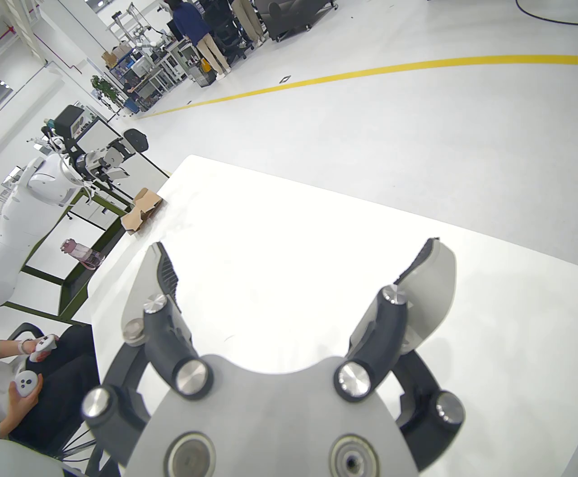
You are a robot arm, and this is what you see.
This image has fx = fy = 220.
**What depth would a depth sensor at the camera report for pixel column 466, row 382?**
18 cm

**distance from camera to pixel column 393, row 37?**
183 cm

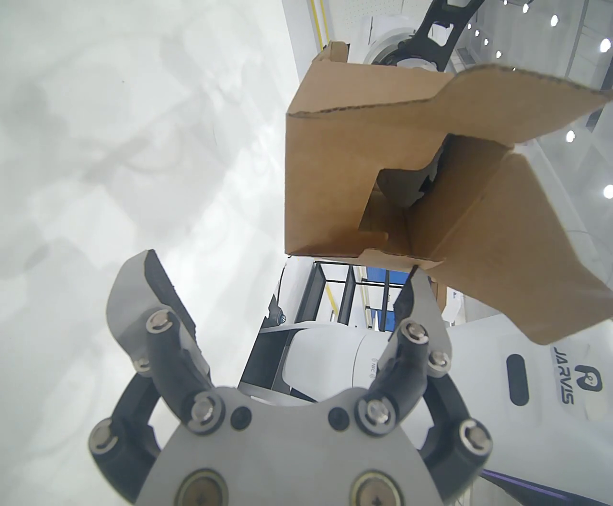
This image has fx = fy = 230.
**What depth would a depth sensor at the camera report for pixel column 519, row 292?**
8 cm

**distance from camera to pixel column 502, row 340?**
33 cm

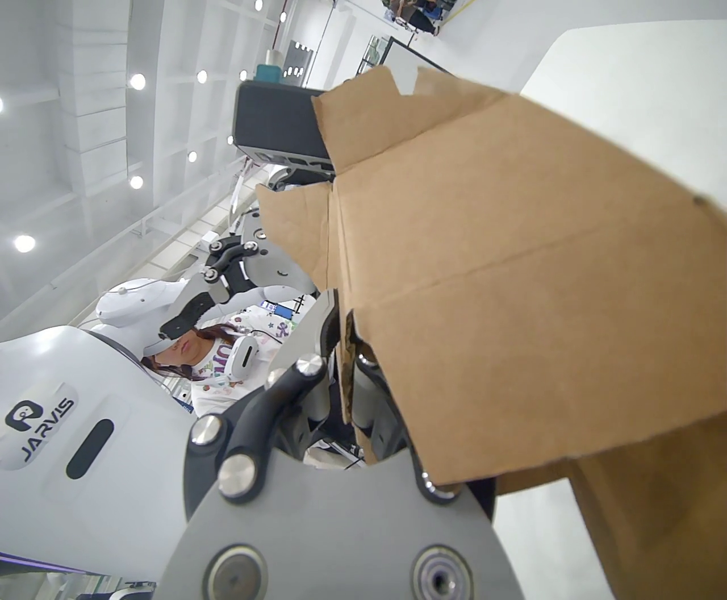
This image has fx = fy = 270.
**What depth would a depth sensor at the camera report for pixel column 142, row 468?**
32 cm

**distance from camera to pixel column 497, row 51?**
205 cm

